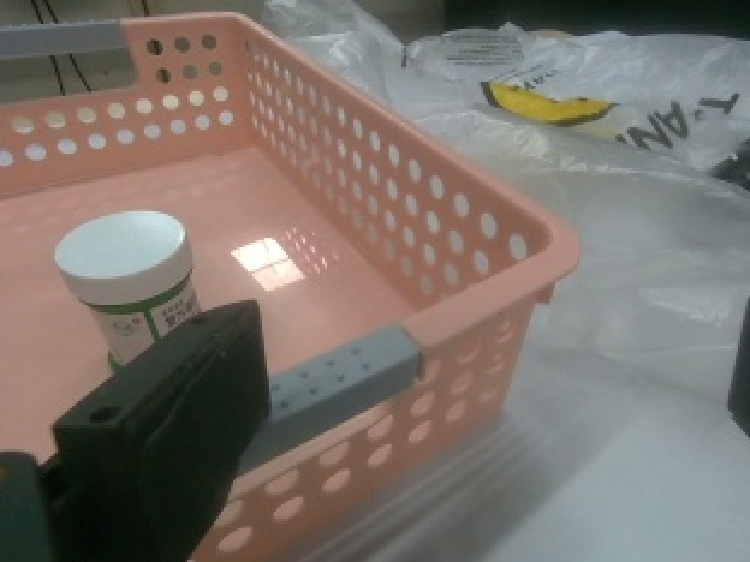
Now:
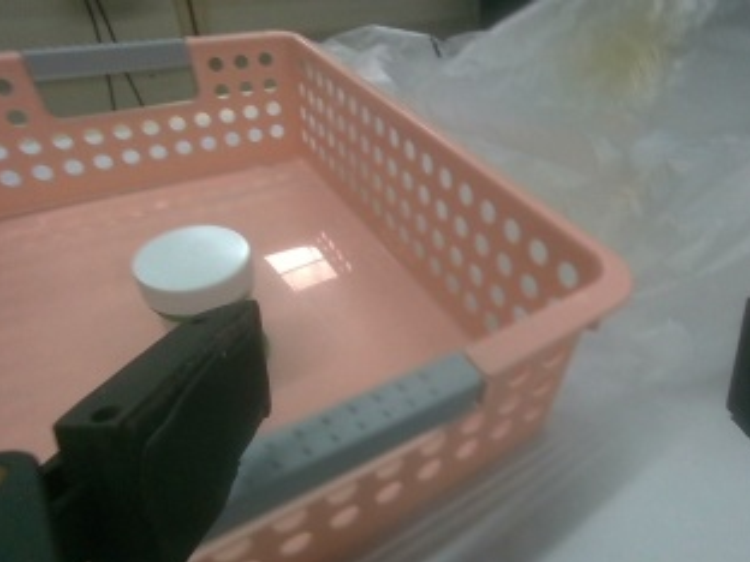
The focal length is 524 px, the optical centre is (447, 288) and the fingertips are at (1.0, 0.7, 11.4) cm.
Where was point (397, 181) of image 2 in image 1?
[348, 162]
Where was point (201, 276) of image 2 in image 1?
[131, 263]
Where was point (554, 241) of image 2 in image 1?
[502, 212]
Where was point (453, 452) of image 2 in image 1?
[405, 436]
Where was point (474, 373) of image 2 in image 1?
[411, 346]
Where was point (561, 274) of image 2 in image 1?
[511, 246]
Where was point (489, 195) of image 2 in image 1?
[436, 170]
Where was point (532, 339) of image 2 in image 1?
[475, 310]
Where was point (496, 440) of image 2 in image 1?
[452, 422]
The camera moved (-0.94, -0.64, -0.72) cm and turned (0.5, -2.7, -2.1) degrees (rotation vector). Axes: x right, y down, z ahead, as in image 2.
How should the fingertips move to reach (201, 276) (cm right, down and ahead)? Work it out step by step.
Same point in image 1: (131, 263)
Lens distortion: small
With the camera's turn undone = (131, 263) rotated by (-0.5, 2.7, 2.1) degrees = (165, 257)
Disparity in x = 165 - 201 = -36 px
Pixels from centre = 165 - 447 = -282 px
Depth = (focal length * move right - pixels from centre * move ahead) / disparity = (524 * (-0.94) - (-282) * (-0.72)) / (-36) = (-492.56 - 203.04) / (-36) = -695.6 / (-36) = 19.3 cm
Right of the camera = (x - centre x) * depth / focal length = (201 - 447) * 19.3 / 524 = -9.1 cm
Down from the camera = (y - centre y) * depth / focal length = (276 - 288) * 19.3 / 524 = -0.4 cm
From the fingertips = (right, down, depth) - fingertips = (-9.1, -0.4, 19.3) - (1.0, 0.7, 11.4) = (-10.1, -1.1, 7.9) cm
Would the fingertips close on that exact spot? no
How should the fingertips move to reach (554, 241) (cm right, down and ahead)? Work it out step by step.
Same point in image 1: (502, 212)
Lens distortion: small
With the camera's turn undone = (502, 212) rotated by (-0.5, 2.7, 2.1) degrees = (530, 219)
Disparity in x = 530 - 554 = -24 px
Pixels from centre = 530 - 447 = 83 px
Depth = (focal length * move right - pixels from centre * move ahead) / disparity = (524 * (-0.94) - 83 * (-0.72)) / (-24) = (-492.56 - (-59.76)) / (-24) = -432.8 / (-24) = 18.0 cm
Right of the camera = (x - centre x) * depth / focal length = (554 - 447) * 18.0 / 524 = 3.7 cm
Down from the camera = (y - centre y) * depth / focal length = (241 - 288) * 18.0 / 524 = -1.6 cm
From the fingertips = (right, down, depth) - fingertips = (3.7, -1.6, 18.0) - (1.0, 0.7, 11.4) = (2.7, -2.3, 6.6) cm
Would the fingertips close on that exact spot? no
